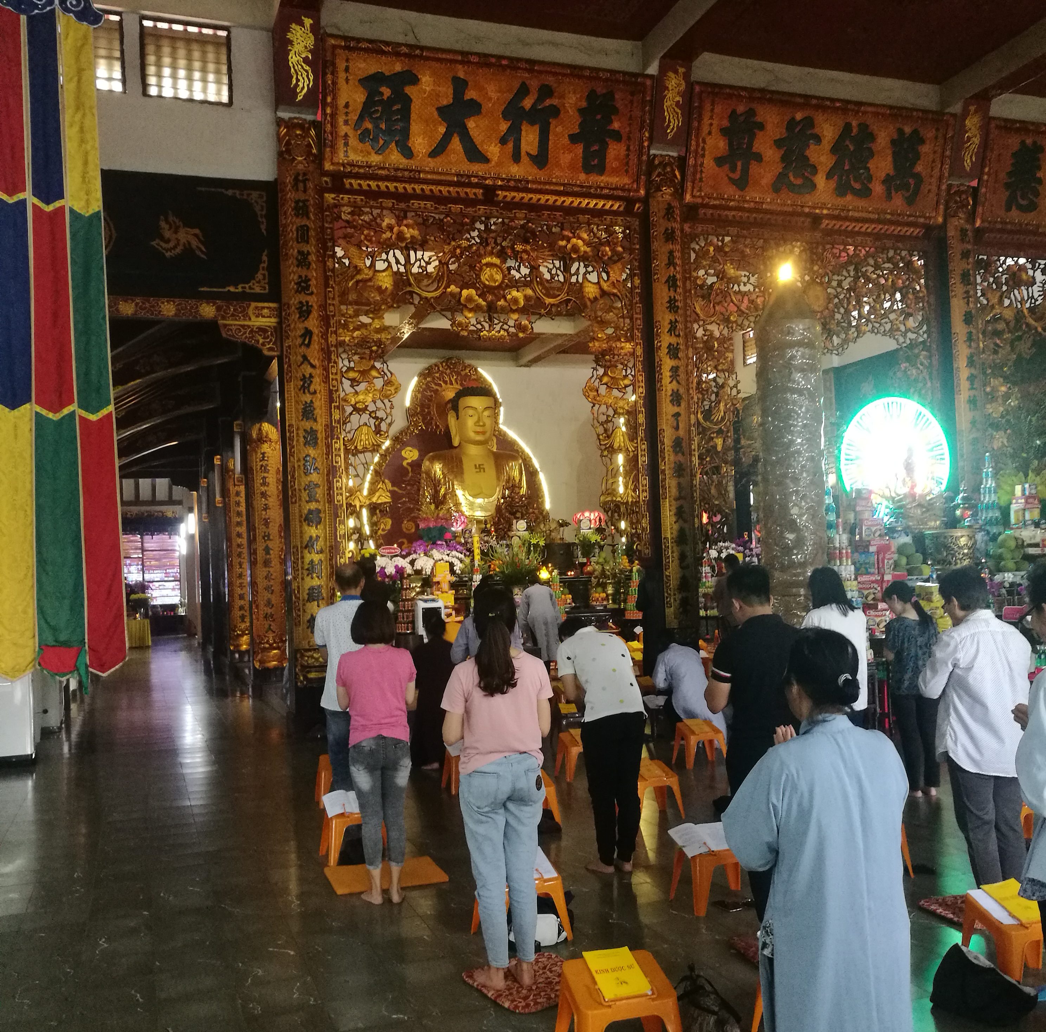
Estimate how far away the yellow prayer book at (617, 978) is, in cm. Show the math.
Edge pixels: (582, 953), (652, 993)
Actual size across the line of sight ≈ 22.7 cm
Apparent size = √((652 - 582)² + (993 - 953)²) = 81 px
Focal length ≈ 980 px
Depth = focal length × actual size / apparent size = 980 × 22.7 / 81 = 274.6 cm
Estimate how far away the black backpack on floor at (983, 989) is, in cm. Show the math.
Edge pixels: (938, 965), (1032, 1009)
Actual size across the line of sight ≈ 31.5 cm
Apparent size = √((1032 - 938)² + (1009 - 965)²) = 104 px
Depth = focal length × actual size / apparent size = 980 × 31.5 / 104 = 296.8 cm
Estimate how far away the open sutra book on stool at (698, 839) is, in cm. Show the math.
Edge pixels: (670, 836), (723, 825)
Actual size across the line of sight ≈ 20.7 cm
Apparent size = √((723 - 670)² + (836 - 825)²) = 54 px
Depth = focal length × actual size / apparent size = 980 × 20.7 / 54 = 375.7 cm
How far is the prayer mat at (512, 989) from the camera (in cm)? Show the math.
Edge pixels: (467, 983), (562, 959)
Actual size across the line of sight ≈ 32.2 cm
Apparent size = √((562 - 467)² + (983 - 959)²) = 98 px
Depth = focal length × actual size / apparent size = 980 × 32.2 / 98 = 322.0 cm
